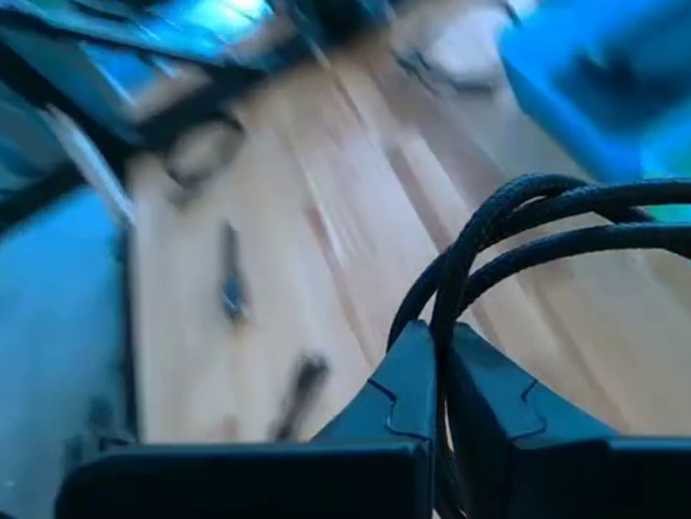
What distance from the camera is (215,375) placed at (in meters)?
0.453

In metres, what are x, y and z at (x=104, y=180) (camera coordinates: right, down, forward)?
(-0.305, -0.100, 0.632)

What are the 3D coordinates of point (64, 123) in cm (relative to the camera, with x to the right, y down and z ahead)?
(-34.7, -17.0, 62.1)

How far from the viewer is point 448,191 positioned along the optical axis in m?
0.449

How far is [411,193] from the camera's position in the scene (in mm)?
466

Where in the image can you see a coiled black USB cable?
(606, 231)

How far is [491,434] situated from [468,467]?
0.057ft

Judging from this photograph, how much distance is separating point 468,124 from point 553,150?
0.098 meters

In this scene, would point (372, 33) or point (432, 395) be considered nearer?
point (432, 395)

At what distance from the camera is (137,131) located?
2.305ft

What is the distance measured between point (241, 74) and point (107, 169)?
0.214 meters

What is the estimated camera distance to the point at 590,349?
323 millimetres

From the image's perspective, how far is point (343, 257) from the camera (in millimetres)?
460

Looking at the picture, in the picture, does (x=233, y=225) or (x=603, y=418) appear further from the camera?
(x=233, y=225)

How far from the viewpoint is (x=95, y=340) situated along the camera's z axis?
548 millimetres

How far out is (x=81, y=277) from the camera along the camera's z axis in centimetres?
62.6

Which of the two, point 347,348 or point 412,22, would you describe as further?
point 412,22

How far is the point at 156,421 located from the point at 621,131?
19.91 inches
